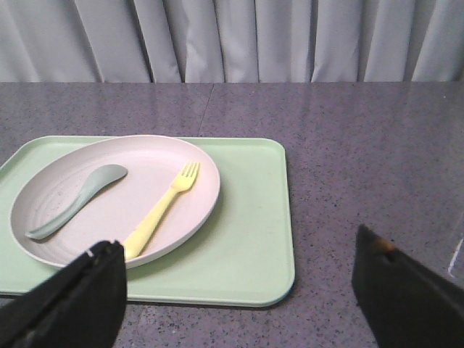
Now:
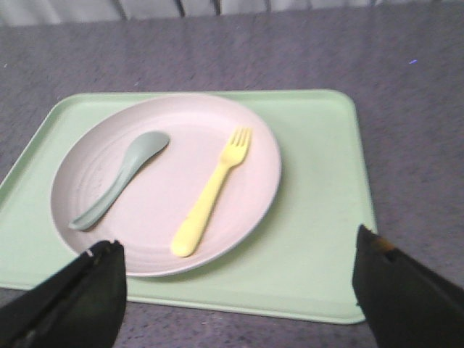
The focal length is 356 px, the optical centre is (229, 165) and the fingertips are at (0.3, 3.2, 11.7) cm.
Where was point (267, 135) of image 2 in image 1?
[212, 169]
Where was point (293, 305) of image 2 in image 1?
[220, 296]
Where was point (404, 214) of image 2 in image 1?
[318, 229]
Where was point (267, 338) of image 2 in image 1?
[194, 323]
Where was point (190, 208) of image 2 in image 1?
[139, 222]
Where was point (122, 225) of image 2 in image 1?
[75, 237]
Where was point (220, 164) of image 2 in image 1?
[169, 189]
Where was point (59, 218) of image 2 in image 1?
[17, 229]
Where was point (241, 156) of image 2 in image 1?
[189, 185]
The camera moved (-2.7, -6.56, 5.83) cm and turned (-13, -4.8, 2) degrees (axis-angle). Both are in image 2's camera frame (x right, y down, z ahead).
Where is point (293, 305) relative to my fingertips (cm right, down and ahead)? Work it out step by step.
Same point in image 1: (220, 296)
Lens distortion: small
Without the rotation = (220, 296) rotated by (13, 4.8, -2) degrees = (253, 210)
Parallax in y = 210 - 305 = -95 px
Pixels from centre = 210 - 165 = 45 px
Depth = (focal length * move down - pixels from centre * move ahead) / parallax = (356 * (-6.56) - 45 * 5.83) / (-95) = (-2335.36 - 262.35) / (-95) = -2597.71 / (-95) = 27.3 cm
Right of the camera = (x - centre x) * depth / focal length = (293 - 229) * 27.3 / 356 = 4.9 cm
Down from the camera = (y - centre y) * depth / focal length = (305 - 165) * 27.3 / 356 = 10.7 cm
From the fingertips = (right, down, depth) - fingertips = (4.9, 10.7, 27.3) - (0.3, 3.2, 11.7) = (4.6, 7.5, 15.6) cm
Would closing now pinch that exact spot? no
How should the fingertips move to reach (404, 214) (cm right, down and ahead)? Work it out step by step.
Same point in image 1: (318, 229)
Lens distortion: small
Without the rotation = (318, 229) rotated by (13, 4.8, -2) degrees = (350, 144)
Parallax in y = 144 - 214 = -70 px
Pixels from centre = 144 - 165 = -21 px
Depth = (focal length * move down - pixels from centre * move ahead) / parallax = (356 * (-6.56) - (-21) * 5.83) / (-70) = (-2335.36 - (-122.43)) / (-70) = -2212.93 / (-70) = 31.6 cm
Right of the camera: about 15.4 cm
Down from the camera: about 4.3 cm
From the fingertips = (right, down, depth) - fingertips = (15.4, 4.3, 31.6) - (0.3, 3.2, 11.7) = (15.1, 1.1, 19.9) cm
Would closing now pinch that exact spot? no
